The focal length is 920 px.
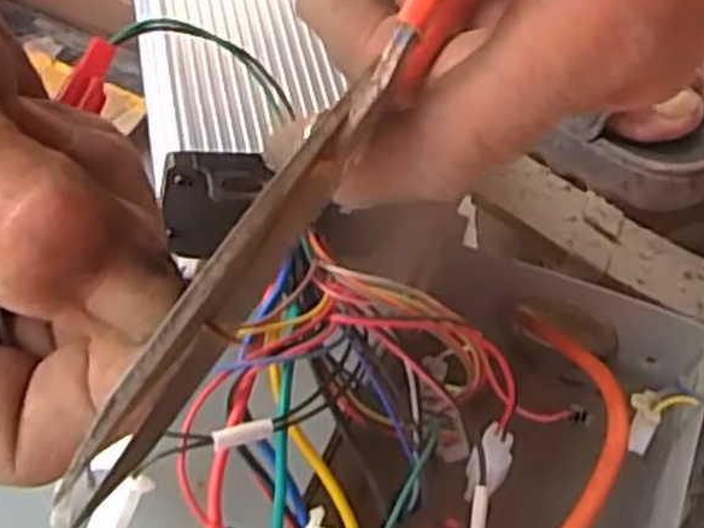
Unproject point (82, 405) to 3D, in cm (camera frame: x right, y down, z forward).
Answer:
(-4.9, 2.6, 17.2)

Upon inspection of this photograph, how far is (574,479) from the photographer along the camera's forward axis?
1.385 feet

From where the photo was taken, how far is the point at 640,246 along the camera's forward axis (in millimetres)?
603

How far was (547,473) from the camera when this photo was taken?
1.395 feet

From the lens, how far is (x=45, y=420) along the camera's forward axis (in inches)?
6.83

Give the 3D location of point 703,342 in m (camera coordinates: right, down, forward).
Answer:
(0.149, 0.033, 0.389)

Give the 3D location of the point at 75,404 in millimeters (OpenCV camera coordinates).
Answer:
(-51, 25, 172)

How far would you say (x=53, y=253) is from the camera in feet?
0.485

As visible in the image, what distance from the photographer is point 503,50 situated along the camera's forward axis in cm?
18.3

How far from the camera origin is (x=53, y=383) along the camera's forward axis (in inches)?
6.93

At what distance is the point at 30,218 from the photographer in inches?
5.71

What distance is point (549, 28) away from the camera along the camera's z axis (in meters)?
0.178
